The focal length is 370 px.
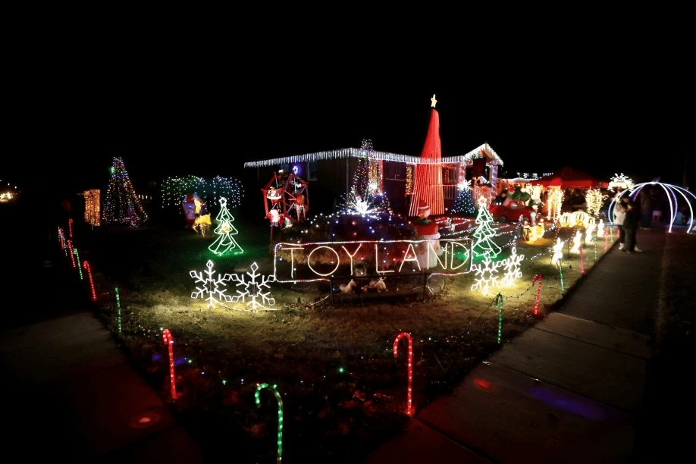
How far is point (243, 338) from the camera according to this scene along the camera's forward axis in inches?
212

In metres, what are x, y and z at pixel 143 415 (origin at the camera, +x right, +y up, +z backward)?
(-1.97, -1.77, -3.60)

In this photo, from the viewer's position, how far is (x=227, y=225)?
12.2m

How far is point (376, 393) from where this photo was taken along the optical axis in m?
3.96

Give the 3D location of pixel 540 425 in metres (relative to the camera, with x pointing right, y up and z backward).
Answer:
(1.79, -1.80, -3.47)

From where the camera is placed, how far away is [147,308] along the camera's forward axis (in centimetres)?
666

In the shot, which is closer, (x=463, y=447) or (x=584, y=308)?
(x=463, y=447)

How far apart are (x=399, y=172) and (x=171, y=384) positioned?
57.8 feet

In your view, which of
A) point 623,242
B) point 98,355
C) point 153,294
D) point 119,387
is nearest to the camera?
point 119,387

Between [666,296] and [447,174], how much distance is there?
640 inches

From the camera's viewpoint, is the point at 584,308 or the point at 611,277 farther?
the point at 611,277

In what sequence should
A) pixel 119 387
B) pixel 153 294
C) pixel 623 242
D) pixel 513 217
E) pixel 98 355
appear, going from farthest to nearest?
pixel 513 217, pixel 623 242, pixel 153 294, pixel 98 355, pixel 119 387

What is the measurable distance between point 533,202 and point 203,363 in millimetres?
15842

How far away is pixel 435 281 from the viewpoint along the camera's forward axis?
25.8 feet

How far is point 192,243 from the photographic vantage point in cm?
1346

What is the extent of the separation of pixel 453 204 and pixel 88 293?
1908 cm

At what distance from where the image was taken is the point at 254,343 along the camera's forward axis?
5223 millimetres

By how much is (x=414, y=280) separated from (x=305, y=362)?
3.63 m

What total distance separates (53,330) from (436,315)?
5979 millimetres

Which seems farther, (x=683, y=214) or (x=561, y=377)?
(x=683, y=214)

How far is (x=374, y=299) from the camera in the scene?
22.7 feet

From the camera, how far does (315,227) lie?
28.5ft

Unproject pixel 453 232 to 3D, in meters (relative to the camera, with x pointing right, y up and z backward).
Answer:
(3.91, -0.01, -13.81)
